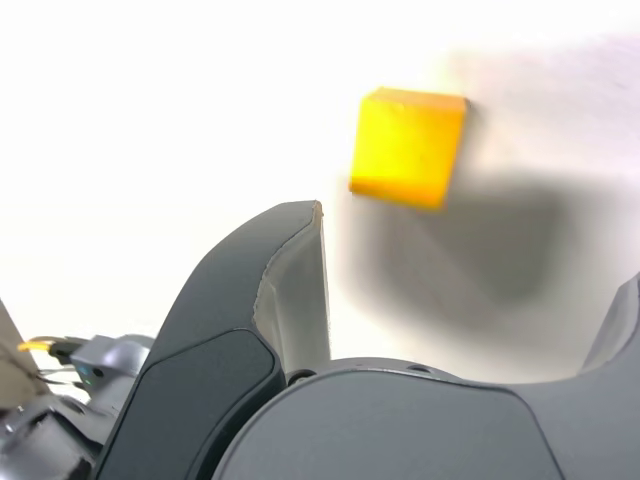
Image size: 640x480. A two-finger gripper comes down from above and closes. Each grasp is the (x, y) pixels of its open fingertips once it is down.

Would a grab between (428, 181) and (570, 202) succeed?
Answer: No

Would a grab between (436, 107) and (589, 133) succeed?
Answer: No

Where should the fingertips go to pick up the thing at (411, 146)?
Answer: [[343, 128], [479, 148]]

